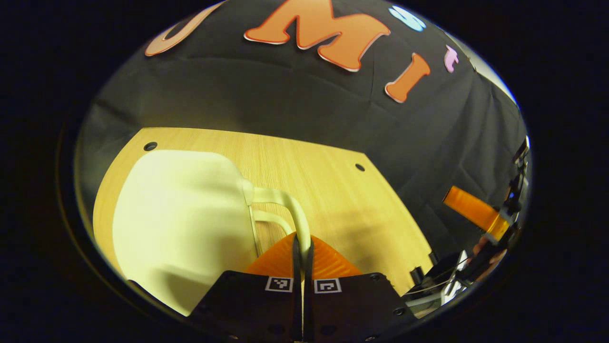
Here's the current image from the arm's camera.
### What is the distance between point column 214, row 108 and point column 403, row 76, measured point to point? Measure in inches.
31.4

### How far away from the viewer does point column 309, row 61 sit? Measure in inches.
13.6

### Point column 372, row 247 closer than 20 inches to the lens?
Yes.

